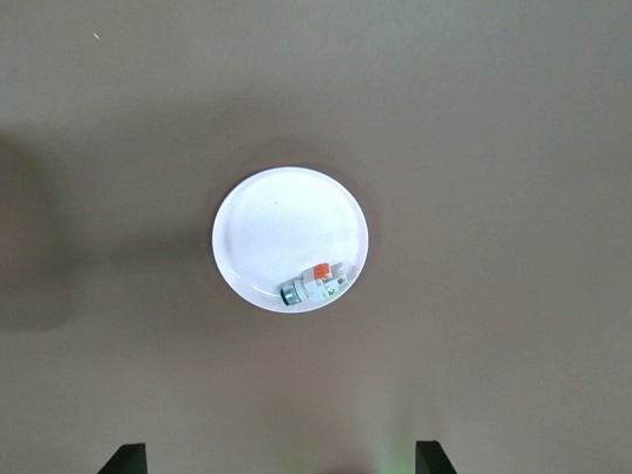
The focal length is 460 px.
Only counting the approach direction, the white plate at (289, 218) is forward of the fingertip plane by 0.39 meters.
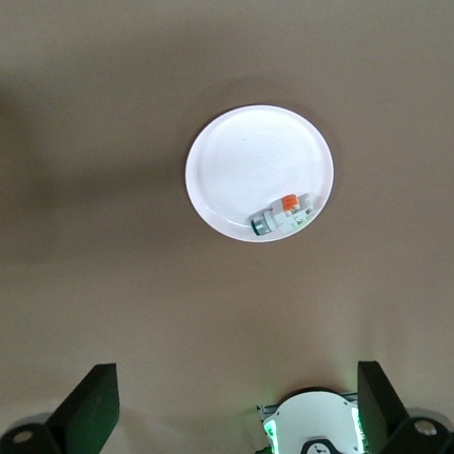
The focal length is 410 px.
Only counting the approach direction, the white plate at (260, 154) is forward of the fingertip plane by 0.36 meters.
